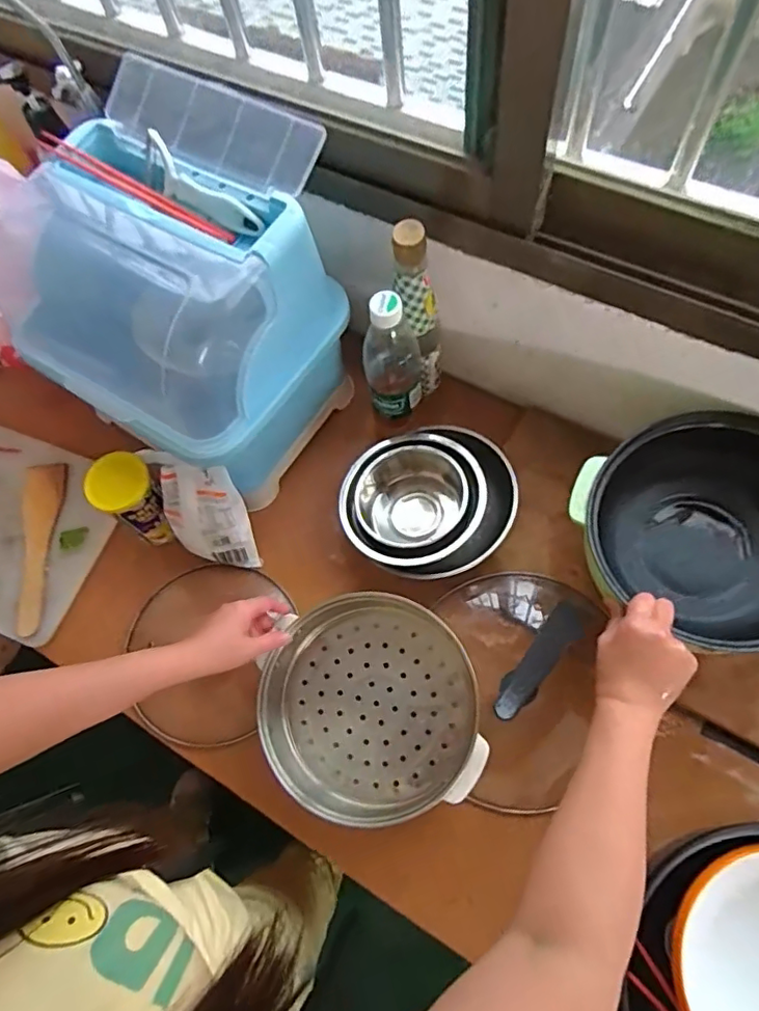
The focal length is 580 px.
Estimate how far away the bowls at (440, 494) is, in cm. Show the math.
Endpoints: (338, 503), (519, 503)
Actual span ≈ 22.3 cm
Apparent span = 519 - 338 = 181 px
Depth = focal length × actual span / apparent span = 580 × 22.3 / 181 = 71.5 cm
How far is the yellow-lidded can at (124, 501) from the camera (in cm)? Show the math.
Endpoints: (83, 479), (174, 537)
Actual span ≈ 13.3 cm
Apparent span = √((174 - 83)² + (537 - 479)²) = 108 px
Depth = focal length × actual span / apparent span = 580 × 13.3 / 108 = 71.4 cm
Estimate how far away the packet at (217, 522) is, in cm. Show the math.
Endpoints: (162, 465), (260, 567)
Actual span ≈ 17.1 cm
Apparent span = √((260 - 162)² + (567 - 465)²) = 141 px
Depth = focal length × actual span / apparent span = 580 × 17.1 / 141 = 70.3 cm
